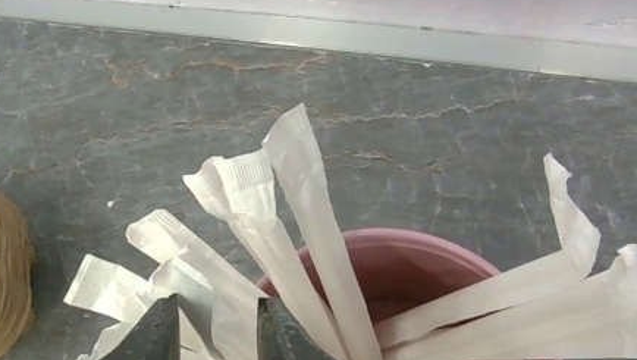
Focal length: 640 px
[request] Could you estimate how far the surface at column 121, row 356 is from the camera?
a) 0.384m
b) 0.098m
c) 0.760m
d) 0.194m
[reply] b
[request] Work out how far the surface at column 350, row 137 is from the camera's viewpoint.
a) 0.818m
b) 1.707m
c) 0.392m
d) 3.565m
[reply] c
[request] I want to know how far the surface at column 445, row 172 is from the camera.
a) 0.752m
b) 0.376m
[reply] b
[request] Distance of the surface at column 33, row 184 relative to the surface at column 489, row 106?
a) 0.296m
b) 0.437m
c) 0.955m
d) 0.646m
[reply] a
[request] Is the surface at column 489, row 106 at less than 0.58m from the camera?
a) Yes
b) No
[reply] a
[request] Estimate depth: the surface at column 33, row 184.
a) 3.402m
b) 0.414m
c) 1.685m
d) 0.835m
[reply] b
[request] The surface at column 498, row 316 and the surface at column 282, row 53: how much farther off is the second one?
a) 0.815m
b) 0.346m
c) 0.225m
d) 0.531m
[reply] c
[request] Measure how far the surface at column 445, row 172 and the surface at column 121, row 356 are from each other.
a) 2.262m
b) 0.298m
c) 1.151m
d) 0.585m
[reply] b
